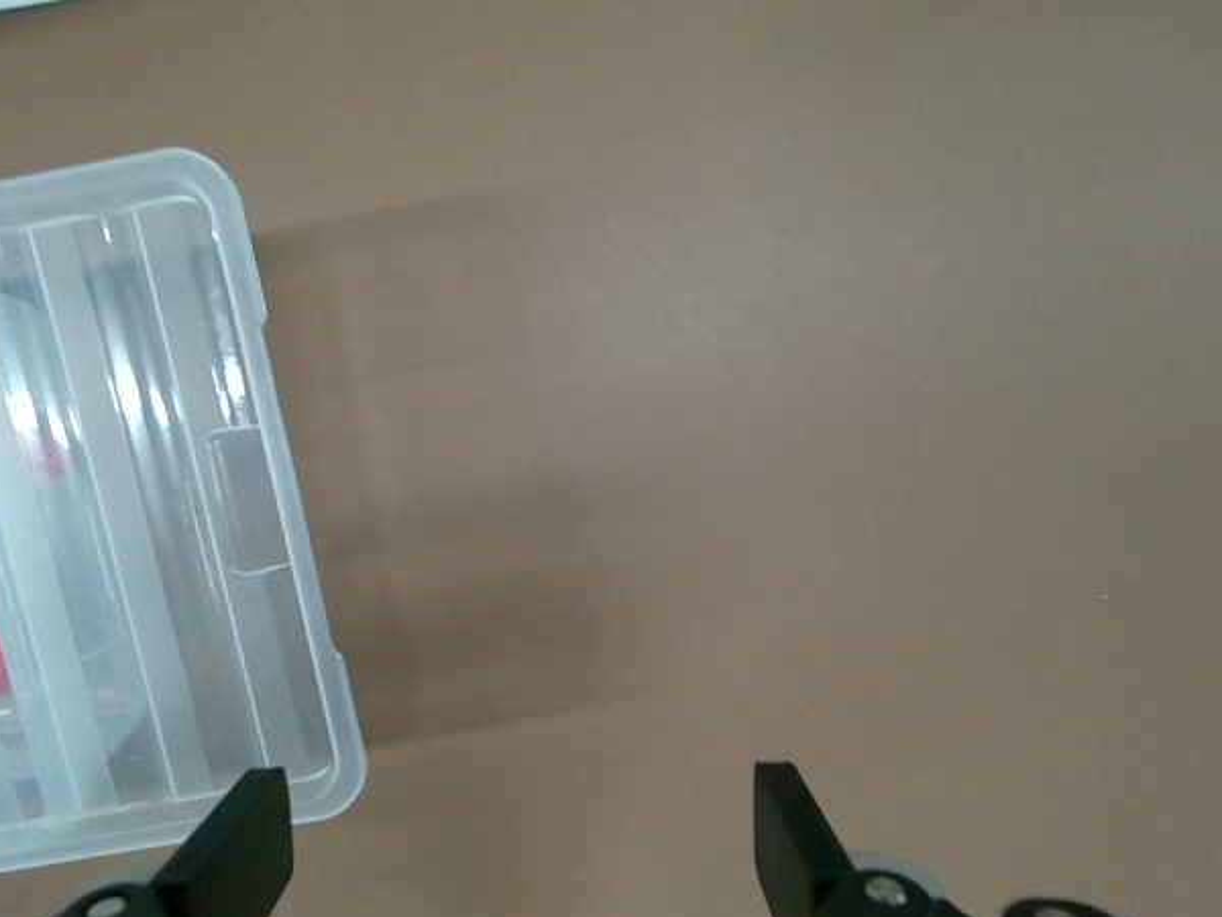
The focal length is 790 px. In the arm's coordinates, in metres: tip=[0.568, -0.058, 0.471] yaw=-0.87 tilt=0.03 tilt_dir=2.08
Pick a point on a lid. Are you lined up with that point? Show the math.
Lid: pixel (125, 632)
Going straight down, the gripper lands at: (571, 501)
Error right in the image ≈ -0.289 m
Error up in the image ≈ -0.068 m
Image right, in the arm's axes = (cos(yaw), sin(yaw)) = (cos(-0.87), sin(-0.87)) = (0.645, -0.764)
Image up, in the arm's axes = (-sin(yaw), cos(yaw)) = (0.764, 0.645)
Move = error right * image right + error up * image up = -0.289 * (0.645, -0.764) + (-0.068) * (0.764, 0.645) = (-0.238, 0.177) m
Target = tip + move = (0.568, -0.058) + (-0.238, 0.177) = (0.330, 0.119) m
Length of the move = sqrt((-0.238)^2 + 0.177^2) = 0.297 m
Lined up (within 0.02 m)? 0.297 >= 0.02, so no
